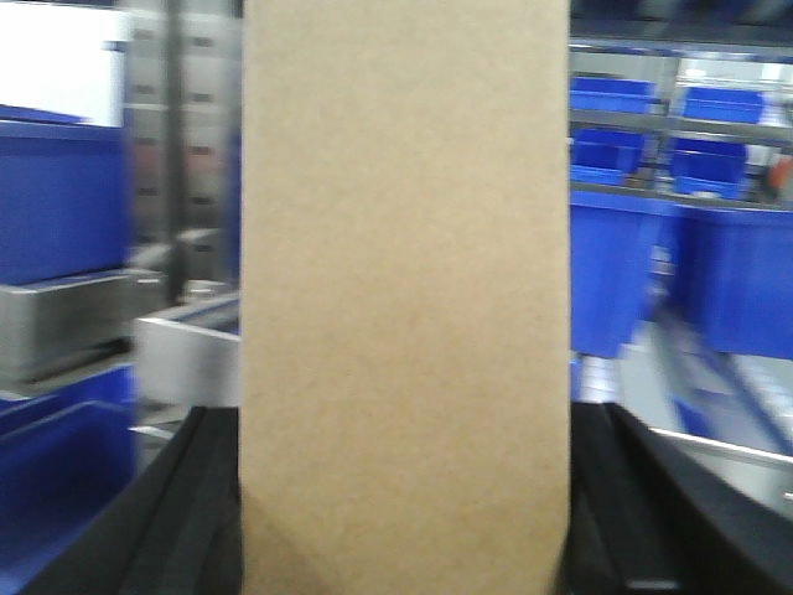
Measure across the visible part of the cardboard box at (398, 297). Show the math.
Real size ~ 4.7 cm
Edge pixels: (243, 297), (568, 297)
Size in the image = 568 - 243 = 325 px
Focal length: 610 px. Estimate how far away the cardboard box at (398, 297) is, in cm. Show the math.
Depth = focal length * real size / size in the image = 610 * 4.7 / 325 = 8.8 cm
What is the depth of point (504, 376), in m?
0.09
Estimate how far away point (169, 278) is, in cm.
66.2
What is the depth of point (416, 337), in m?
0.09
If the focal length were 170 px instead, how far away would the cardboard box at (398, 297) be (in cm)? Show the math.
Depth = focal length * real size / size in the image = 170 * 4.7 / 325 = 2.5 cm
